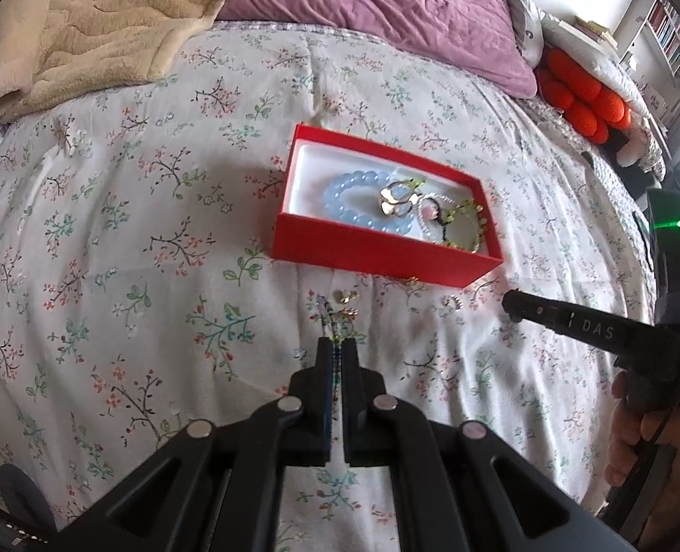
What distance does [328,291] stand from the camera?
0.217 metres

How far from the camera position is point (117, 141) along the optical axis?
0.772 ft

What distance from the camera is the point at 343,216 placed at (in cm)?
20.0

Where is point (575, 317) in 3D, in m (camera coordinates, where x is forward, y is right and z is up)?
(0.117, 0.128, -0.023)

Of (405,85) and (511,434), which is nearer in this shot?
(511,434)

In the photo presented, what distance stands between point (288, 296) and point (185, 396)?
0.102m

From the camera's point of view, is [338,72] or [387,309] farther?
[338,72]

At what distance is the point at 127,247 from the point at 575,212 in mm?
647

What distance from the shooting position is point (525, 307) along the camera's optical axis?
18.1 centimetres

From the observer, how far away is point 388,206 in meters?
0.216

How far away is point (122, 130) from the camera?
9.49 inches

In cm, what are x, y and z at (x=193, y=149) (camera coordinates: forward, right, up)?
(23.2, -14.0, 12.1)

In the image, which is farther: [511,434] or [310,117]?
[310,117]

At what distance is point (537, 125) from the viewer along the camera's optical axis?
518 millimetres

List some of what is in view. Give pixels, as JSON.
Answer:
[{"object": "thin beaded chain", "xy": [330, 318]}]

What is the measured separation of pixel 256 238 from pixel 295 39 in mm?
333

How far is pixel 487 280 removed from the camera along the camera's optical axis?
271 millimetres
